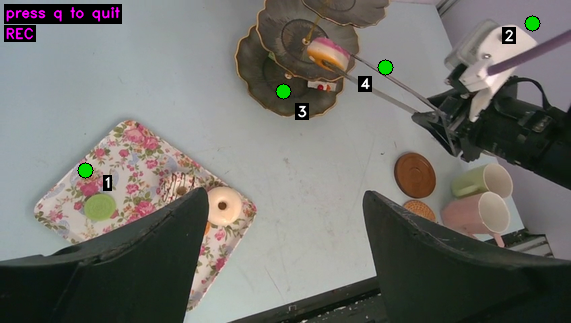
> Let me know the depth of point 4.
0.760m
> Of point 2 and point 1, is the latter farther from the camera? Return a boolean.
false
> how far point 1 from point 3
0.405m
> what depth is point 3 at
0.640m
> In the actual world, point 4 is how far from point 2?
0.368m
